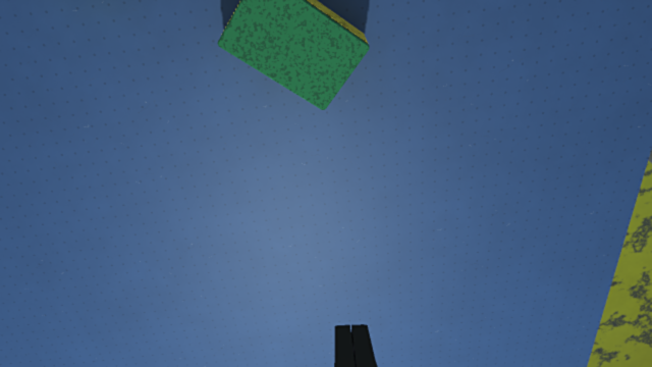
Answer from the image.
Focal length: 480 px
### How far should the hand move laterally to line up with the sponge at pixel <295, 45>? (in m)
Should be 0.023 meters to the left.

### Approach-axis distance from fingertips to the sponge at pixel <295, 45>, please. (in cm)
25.5 centimeters or so.

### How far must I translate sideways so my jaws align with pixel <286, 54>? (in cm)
From here, 3.0 centimeters to the left.

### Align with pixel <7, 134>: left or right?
Looks like left.

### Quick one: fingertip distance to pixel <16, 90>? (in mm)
Pixel <16, 90> is 391 millimeters away.

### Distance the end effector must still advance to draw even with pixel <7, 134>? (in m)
0.290 meters from the fingertips.

